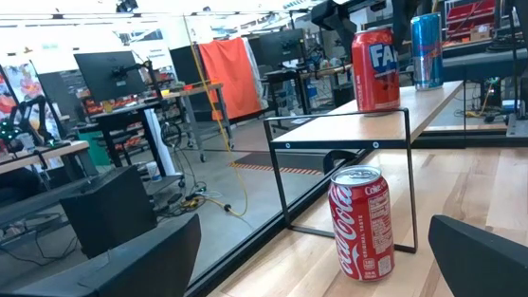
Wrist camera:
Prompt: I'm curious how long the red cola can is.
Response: Around 130 millimetres long.

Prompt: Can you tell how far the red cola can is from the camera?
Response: That's 316 millimetres.

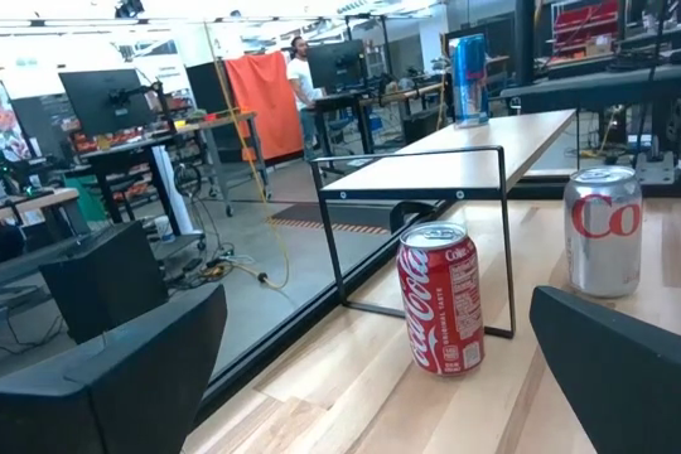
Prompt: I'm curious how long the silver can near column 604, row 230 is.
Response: Around 129 millimetres long.

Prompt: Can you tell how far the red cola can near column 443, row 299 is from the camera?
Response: That's 316 millimetres.

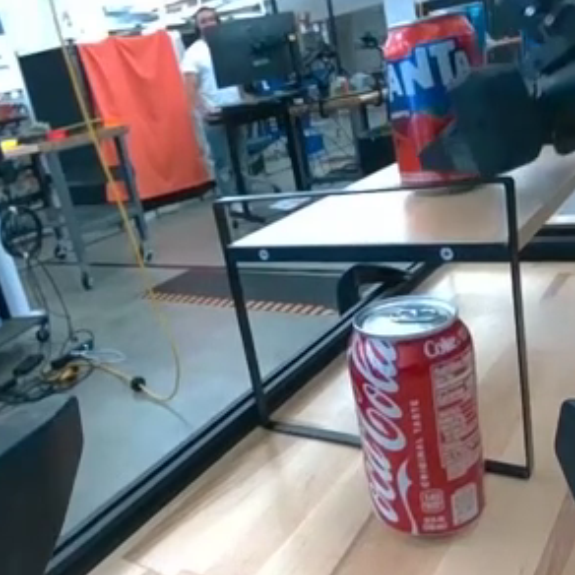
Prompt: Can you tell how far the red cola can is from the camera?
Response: That's 321 millimetres.

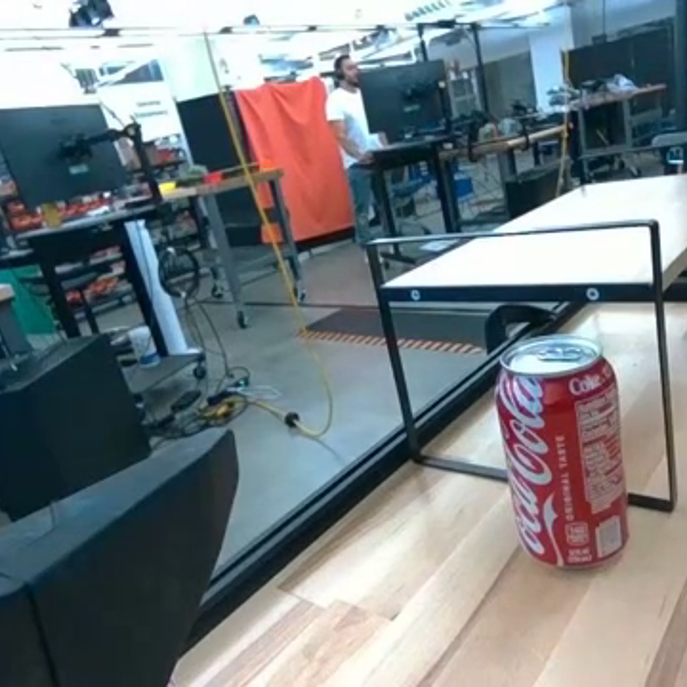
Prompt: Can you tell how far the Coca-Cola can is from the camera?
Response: That's 316 millimetres.

